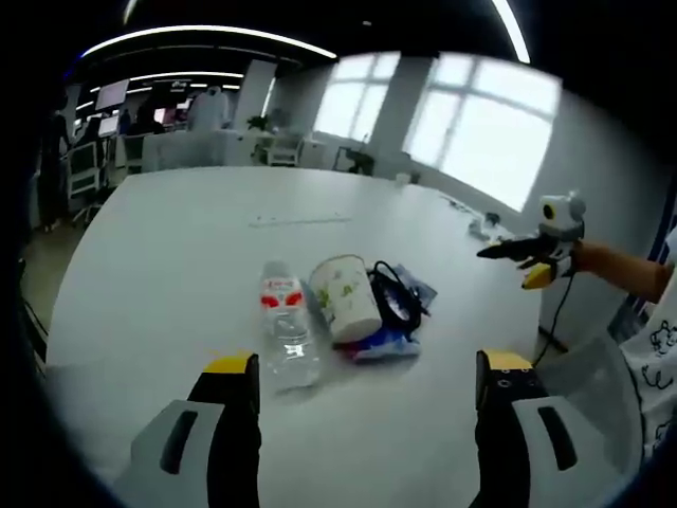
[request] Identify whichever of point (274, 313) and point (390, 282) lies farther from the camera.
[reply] point (390, 282)
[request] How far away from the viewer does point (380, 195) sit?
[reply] about 99.0 cm
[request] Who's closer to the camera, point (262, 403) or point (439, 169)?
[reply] point (262, 403)
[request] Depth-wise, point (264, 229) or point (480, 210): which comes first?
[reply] point (264, 229)
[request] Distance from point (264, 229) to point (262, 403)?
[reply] about 35.5 cm
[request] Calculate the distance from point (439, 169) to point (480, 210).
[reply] about 70.4 cm
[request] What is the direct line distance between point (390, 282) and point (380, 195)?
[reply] about 73.2 cm
